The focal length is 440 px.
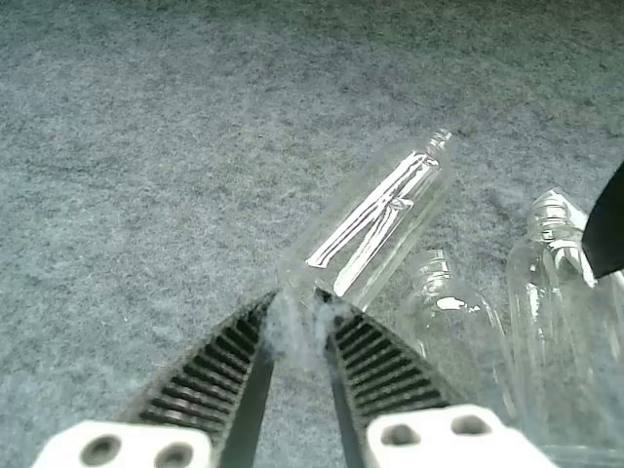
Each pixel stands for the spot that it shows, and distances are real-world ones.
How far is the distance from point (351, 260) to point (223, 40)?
0.173 meters

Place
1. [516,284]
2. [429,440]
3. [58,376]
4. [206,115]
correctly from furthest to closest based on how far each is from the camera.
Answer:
[206,115] → [516,284] → [58,376] → [429,440]

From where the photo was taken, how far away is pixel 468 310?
0.680ft

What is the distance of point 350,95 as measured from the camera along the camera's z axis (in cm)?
26.9

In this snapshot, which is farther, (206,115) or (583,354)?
(206,115)

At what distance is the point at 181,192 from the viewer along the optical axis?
0.228 m

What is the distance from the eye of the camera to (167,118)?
251 mm

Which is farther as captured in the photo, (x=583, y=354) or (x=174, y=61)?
(x=174, y=61)

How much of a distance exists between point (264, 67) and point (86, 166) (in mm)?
120

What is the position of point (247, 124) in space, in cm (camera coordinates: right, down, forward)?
(-3.7, -6.3, 25.3)

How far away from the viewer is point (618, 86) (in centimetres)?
28.8

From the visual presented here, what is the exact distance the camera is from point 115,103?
25.4cm

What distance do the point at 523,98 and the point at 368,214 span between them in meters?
0.136

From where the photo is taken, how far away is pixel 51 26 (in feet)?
0.927

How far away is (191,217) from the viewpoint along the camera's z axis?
22.1 cm

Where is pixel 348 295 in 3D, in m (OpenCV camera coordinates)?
(0.017, 0.029, 0.206)

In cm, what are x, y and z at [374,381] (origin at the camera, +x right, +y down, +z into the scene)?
(1.3, 3.0, 9.1)

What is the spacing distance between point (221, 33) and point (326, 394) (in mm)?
233

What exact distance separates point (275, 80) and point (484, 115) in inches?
5.08

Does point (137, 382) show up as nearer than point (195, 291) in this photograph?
Yes

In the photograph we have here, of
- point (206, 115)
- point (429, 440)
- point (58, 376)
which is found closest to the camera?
point (429, 440)

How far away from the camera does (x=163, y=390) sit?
88mm
